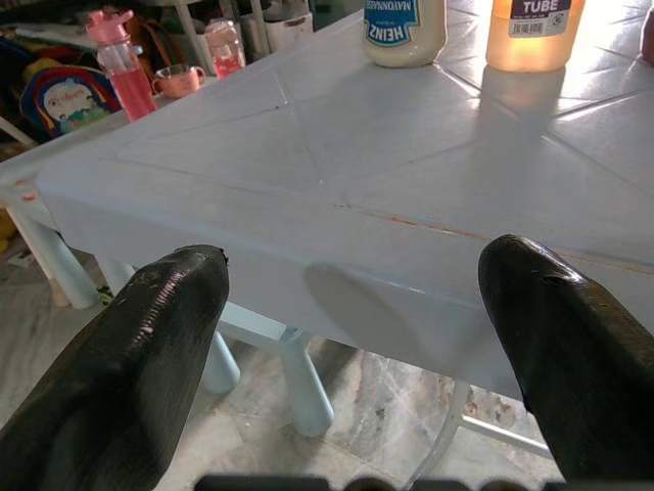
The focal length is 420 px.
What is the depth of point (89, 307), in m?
1.264
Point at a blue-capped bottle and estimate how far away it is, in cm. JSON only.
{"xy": [405, 31], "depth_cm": 29.7}
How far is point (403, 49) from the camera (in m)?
0.304
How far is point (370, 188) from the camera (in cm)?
18.4
